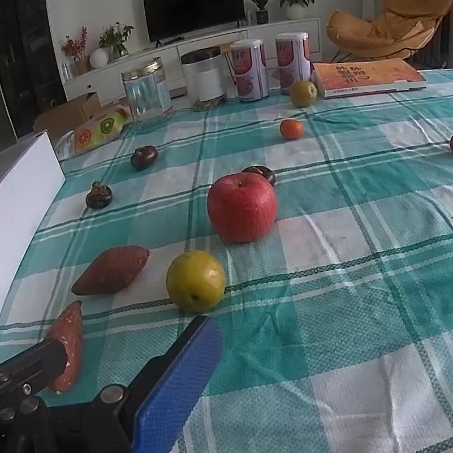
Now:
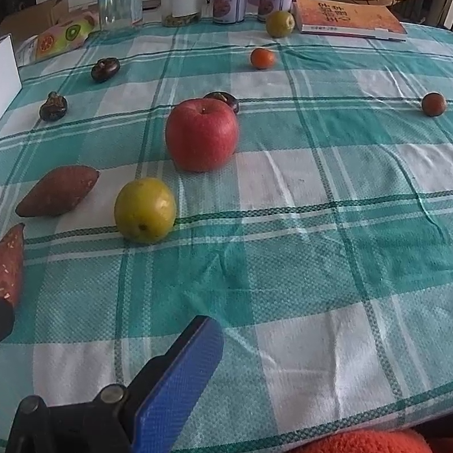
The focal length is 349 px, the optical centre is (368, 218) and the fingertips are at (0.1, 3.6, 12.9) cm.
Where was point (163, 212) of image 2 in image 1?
[213, 280]
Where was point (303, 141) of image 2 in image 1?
[341, 200]
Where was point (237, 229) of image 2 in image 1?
[286, 290]
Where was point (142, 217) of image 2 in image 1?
[193, 287]
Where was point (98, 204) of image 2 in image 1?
[151, 280]
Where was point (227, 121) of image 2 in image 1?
[263, 191]
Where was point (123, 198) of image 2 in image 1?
[173, 271]
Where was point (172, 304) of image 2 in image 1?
[229, 365]
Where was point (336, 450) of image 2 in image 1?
out of view
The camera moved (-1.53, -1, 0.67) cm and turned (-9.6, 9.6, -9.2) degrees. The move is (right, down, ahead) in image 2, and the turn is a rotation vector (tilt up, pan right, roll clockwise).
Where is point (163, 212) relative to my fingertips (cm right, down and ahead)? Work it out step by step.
Same point in image 1: (213, 280)
Lens distortion: too large to triangulate
Depth by eye: about 22.1 cm
Right of the camera: about -14.8 cm
Down from the camera: about -0.4 cm
From the fingertips = (right, down, depth) - fingertips = (-14.8, -0.4, 22.1) - (0.1, 3.6, 12.9) = (-14.9, -4.0, 9.2) cm
Between the fingers? no
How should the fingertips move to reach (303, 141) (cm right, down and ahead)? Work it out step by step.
Same point in image 1: (341, 200)
Lens distortion: too large to triangulate
Depth by eye: about 35.1 cm
Right of the camera: about -6.8 cm
Down from the camera: about -8.0 cm
From the fingertips = (right, down, depth) - fingertips = (-6.8, -8.0, 35.1) - (0.1, 3.6, 12.9) = (-6.9, -11.6, 22.2) cm
Between the fingers? no
